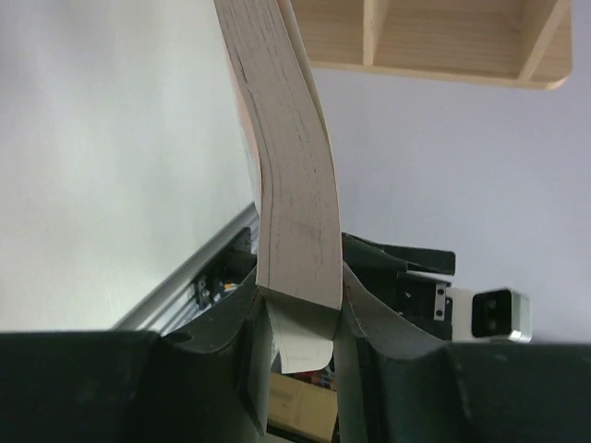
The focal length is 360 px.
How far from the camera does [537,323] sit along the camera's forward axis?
92.5 centimetres

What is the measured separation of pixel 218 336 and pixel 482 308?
309 mm

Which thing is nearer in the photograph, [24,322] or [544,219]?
[24,322]

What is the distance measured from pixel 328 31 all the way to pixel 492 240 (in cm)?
60.0

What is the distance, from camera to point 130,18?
0.36 m

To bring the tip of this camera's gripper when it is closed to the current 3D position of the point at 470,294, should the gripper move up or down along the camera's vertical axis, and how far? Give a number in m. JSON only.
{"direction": "down", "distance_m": 0.048}

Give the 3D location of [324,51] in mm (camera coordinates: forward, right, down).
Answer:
(566, 39, -270)

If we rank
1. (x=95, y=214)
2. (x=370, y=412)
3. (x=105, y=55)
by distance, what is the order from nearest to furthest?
(x=370, y=412)
(x=105, y=55)
(x=95, y=214)

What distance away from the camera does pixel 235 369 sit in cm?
6.7

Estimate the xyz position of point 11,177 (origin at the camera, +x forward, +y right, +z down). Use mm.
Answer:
(278, -225, -35)

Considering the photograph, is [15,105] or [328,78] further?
[328,78]

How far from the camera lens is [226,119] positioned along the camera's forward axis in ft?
1.93

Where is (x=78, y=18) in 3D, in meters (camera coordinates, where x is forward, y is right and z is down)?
(0.305, -0.189, -0.174)

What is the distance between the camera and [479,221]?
830 mm

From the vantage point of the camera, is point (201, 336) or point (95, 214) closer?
point (201, 336)

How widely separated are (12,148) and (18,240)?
0.07 meters

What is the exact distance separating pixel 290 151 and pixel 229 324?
0.05 meters

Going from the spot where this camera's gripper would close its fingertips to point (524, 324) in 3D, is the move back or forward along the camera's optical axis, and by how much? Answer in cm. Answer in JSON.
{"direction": "forward", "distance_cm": 14.4}

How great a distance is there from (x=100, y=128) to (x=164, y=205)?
0.14 meters

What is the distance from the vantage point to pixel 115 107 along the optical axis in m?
0.36

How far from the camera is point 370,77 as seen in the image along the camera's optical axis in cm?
75.1

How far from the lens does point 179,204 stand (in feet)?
1.67

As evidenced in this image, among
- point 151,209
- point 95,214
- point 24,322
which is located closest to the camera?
point 24,322

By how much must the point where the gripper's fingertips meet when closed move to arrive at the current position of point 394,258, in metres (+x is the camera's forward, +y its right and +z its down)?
(0.176, 0.084, 0.014)

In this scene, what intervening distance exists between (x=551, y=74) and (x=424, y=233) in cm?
46.8

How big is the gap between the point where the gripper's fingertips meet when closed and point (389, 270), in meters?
0.21

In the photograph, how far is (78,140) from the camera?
0.33m
